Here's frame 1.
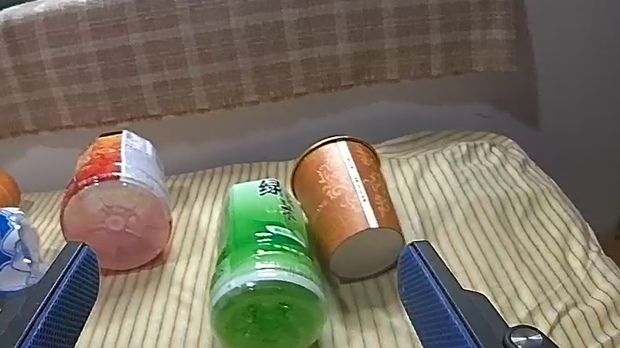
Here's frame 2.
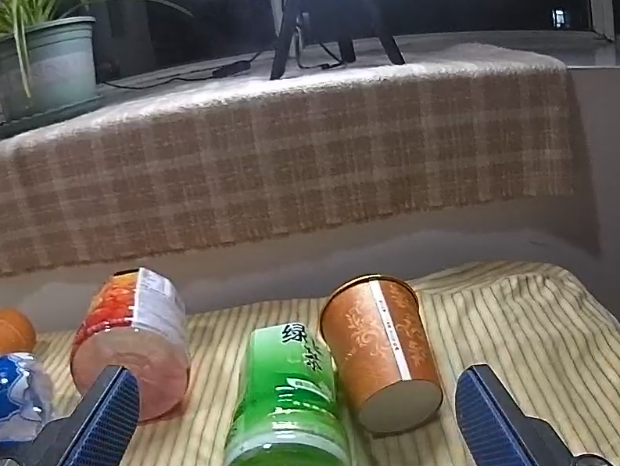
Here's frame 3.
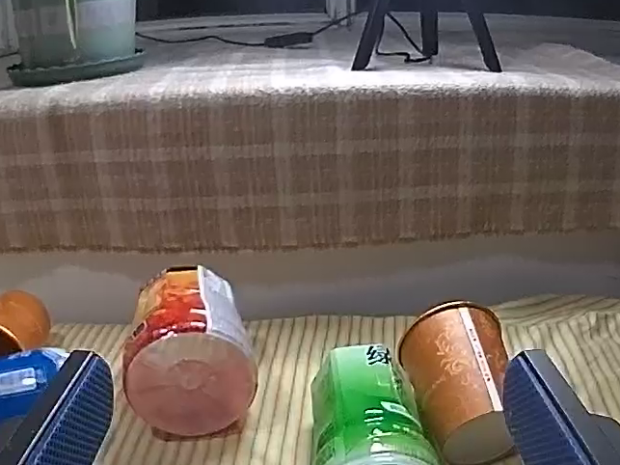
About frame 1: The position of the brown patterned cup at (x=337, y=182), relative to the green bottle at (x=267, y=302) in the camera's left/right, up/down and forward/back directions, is 4.8 centimetres right, 5.2 centimetres up and 7.4 centimetres forward.
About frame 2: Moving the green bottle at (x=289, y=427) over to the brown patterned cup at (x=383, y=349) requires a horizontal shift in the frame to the right.
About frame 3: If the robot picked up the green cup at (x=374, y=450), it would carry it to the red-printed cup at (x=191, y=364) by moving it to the left in the frame.
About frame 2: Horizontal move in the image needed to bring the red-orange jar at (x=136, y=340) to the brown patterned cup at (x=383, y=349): right.
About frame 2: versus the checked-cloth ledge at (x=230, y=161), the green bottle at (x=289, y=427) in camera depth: closer
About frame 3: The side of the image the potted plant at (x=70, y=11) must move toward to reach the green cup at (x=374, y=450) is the right.
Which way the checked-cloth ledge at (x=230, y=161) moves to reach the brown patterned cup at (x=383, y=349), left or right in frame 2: right.
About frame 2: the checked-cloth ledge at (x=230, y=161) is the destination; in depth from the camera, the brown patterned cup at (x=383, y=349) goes farther
